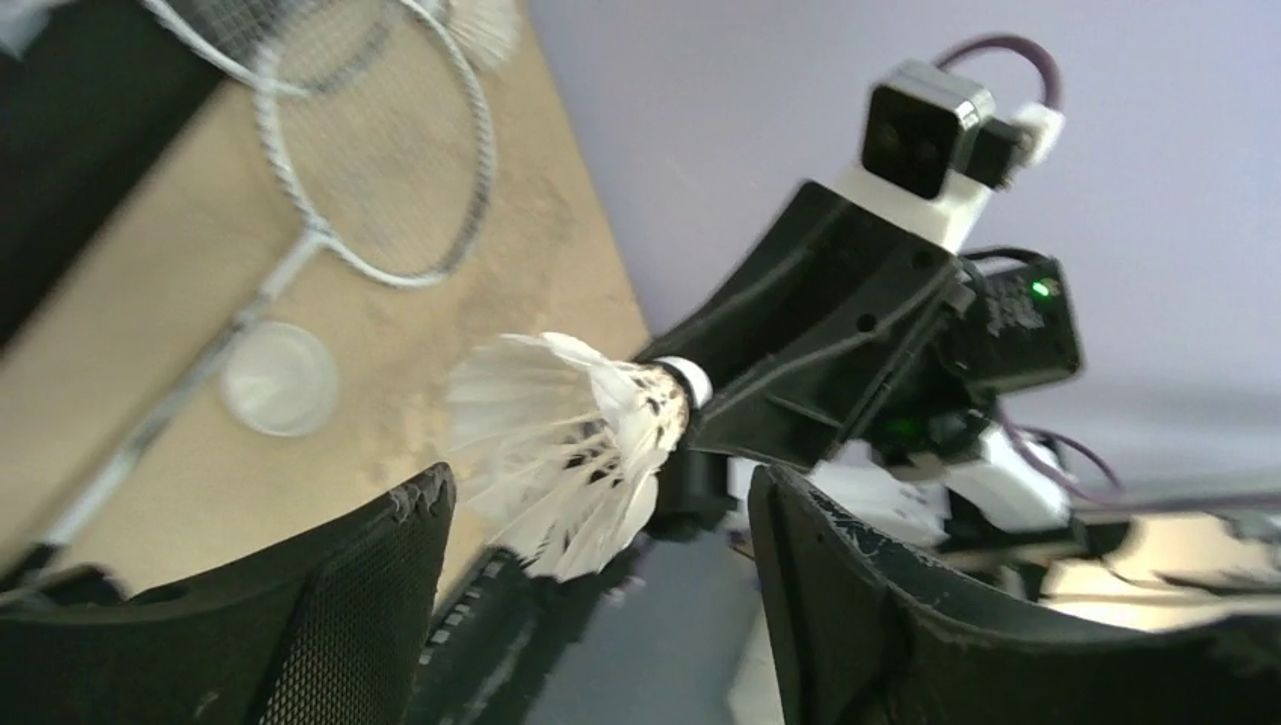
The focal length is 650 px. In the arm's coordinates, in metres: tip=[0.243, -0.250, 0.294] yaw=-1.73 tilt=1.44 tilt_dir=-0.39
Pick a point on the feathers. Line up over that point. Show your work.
Feathers: at (559, 438)
Spot straight below the gripper: (94, 570)
Error right in the picture ≈ 0.007 m
Error up in the picture ≈ 0.016 m
Picture right, in the arm's axes = (cos(yaw), sin(yaw)) = (cos(-1.73), sin(-1.73)) = (-0.159, -0.987)
Picture up, in the arm's axes = (-sin(yaw), cos(yaw)) = (0.987, -0.159)
Move = error right · picture right + error up · picture up = 0.007 · (-0.159, -0.987) + 0.016 · (0.987, -0.159) = (0.015, -0.009) m
Goal = tip + move = (0.243, -0.250) + (0.015, -0.009) = (0.258, -0.259) m
Length of the move = √(0.015² + (-0.009)²) = 0.017 m
Lined up already (within 0.02 m)? 0.017 < 0.02, so yes
